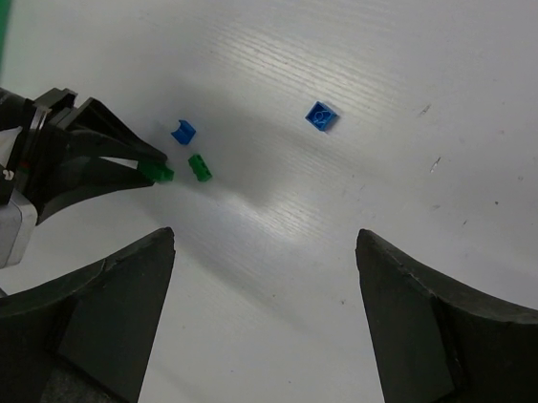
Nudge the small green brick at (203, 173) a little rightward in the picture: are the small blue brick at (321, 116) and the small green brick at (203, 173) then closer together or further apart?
closer together
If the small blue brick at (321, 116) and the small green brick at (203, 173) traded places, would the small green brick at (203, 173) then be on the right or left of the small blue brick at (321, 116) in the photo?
right
